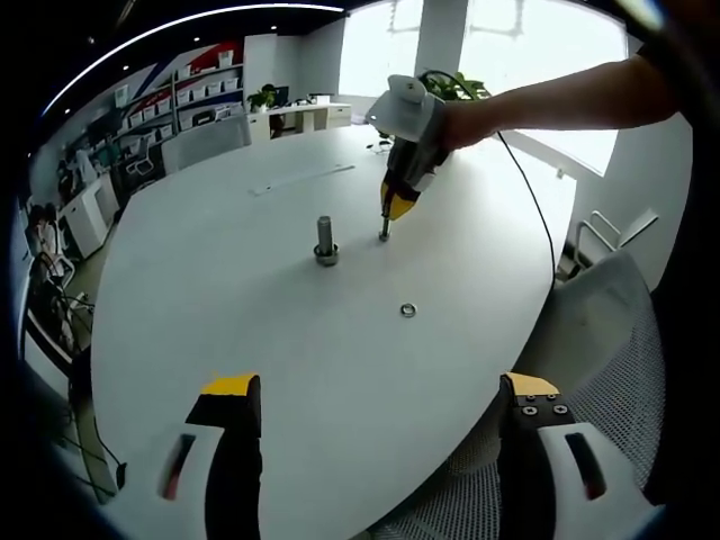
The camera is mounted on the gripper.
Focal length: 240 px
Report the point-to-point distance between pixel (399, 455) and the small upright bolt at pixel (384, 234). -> 30.6 cm
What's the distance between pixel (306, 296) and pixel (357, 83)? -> 418.1 cm
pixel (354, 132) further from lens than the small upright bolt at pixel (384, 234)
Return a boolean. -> True
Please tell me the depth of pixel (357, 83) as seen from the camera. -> 298.7 cm
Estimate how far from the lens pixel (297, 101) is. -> 298.0 cm
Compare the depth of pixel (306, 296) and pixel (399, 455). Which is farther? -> Pixel (306, 296)
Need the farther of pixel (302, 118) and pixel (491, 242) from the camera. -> Pixel (302, 118)
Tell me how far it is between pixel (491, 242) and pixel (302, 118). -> 359.4 cm
